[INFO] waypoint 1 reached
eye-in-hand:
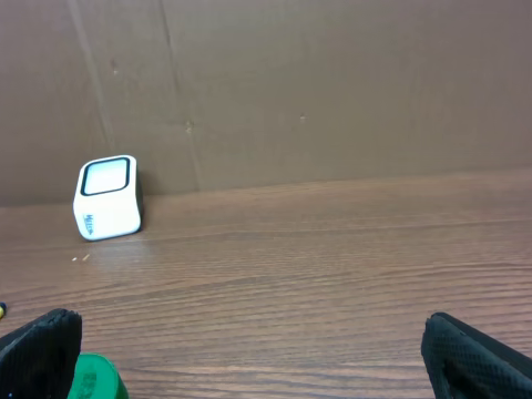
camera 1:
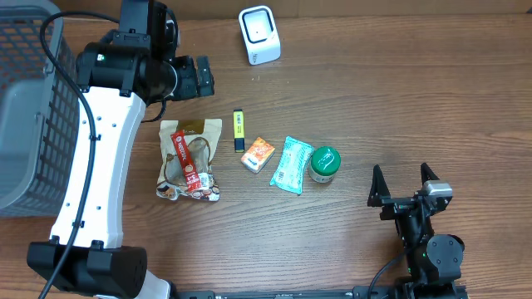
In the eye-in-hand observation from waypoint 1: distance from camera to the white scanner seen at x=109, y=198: 19.9 in
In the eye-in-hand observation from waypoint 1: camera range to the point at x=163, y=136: 24.0 in
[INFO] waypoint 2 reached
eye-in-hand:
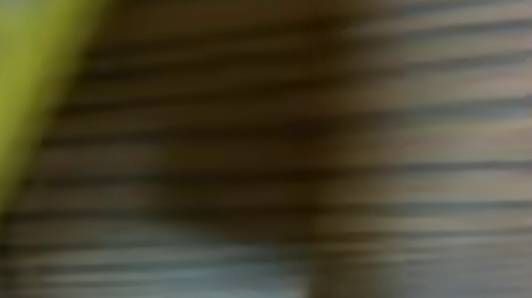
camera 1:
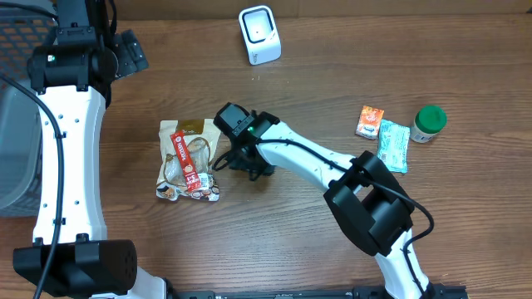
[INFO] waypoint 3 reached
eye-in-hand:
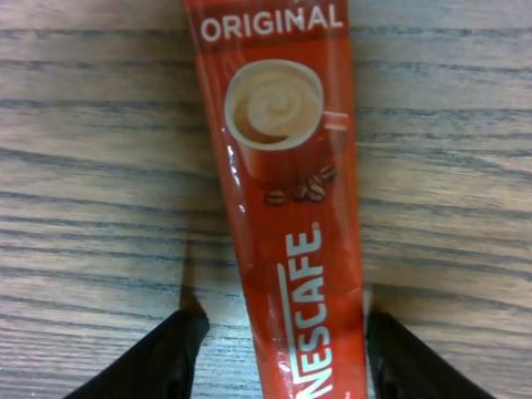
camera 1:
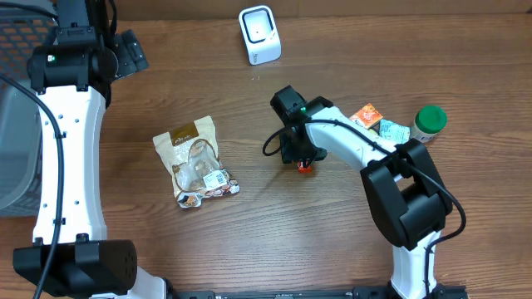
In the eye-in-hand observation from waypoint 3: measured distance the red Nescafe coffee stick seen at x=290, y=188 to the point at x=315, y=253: 0.6 in
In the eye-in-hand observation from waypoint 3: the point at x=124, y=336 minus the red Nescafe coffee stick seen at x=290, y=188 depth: 1.2 in
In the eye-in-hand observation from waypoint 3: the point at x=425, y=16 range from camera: 2.7 in
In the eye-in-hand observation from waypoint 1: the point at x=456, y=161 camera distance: 23.6 in
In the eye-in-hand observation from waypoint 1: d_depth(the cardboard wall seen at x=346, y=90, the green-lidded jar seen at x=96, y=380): 14.0 in
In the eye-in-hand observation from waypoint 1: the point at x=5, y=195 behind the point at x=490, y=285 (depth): 12.9 in
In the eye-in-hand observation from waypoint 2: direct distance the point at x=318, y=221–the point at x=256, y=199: 0.4 in
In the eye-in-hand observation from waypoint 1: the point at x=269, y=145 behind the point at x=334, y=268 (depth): 7.8 in
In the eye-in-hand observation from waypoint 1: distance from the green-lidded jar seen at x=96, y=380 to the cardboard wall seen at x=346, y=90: 19.7 in
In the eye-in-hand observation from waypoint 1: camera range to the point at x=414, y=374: 11.0 in
